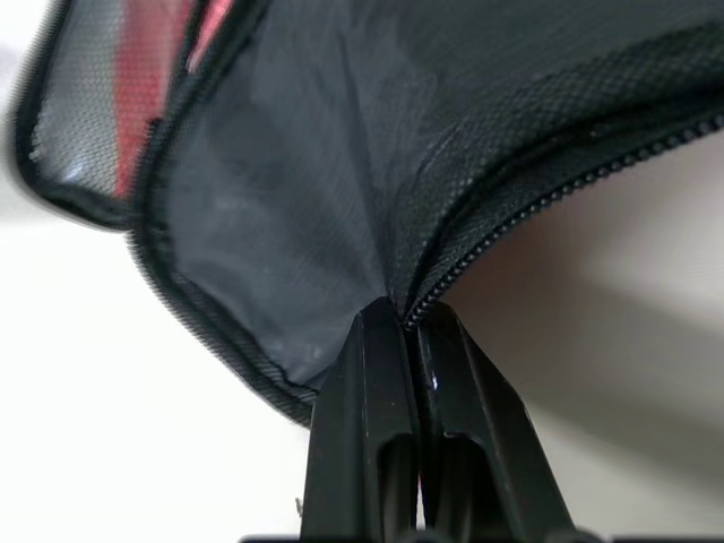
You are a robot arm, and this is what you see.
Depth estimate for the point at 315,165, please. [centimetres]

12.8 cm from the camera.

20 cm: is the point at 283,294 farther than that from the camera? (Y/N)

N

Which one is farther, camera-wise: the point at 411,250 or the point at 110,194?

The point at 110,194 is deeper.

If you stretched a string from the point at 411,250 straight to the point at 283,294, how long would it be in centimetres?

Straight line: 5.4 cm.

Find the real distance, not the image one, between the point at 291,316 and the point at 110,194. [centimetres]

That's roughly 10.6 cm.

